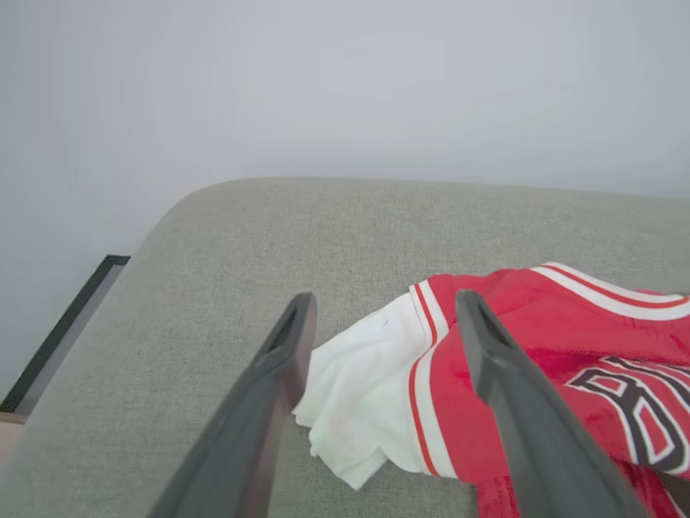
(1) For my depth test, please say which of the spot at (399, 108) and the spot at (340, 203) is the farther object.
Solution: spot at (399, 108)
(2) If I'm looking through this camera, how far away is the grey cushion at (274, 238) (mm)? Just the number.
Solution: 348
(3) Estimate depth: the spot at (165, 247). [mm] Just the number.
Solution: 366
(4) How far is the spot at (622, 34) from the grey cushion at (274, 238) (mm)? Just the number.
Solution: 449
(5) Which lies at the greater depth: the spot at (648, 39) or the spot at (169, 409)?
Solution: spot at (648, 39)
